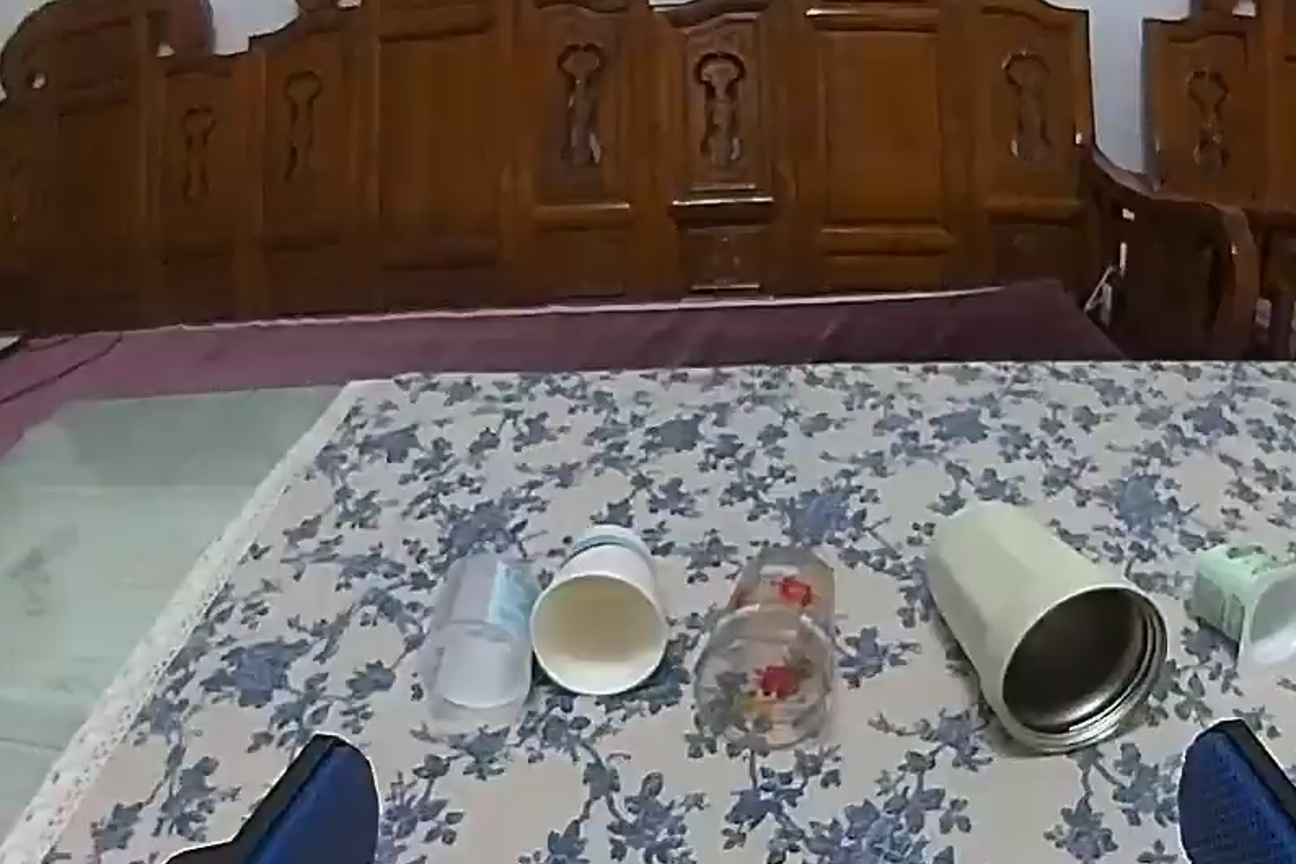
Is the tall cream steel-lined cup at (1094, 669) more than 4 cm wide? True or false? true
Moving the tall cream steel-lined cup at (1094, 669) horizontally to reach the white paper cup at (597, 625): right or left? left
Looking at this image, is the white paper cup at (597, 625) placed to the right or the left of the small green-white cup at (1257, 595)? left
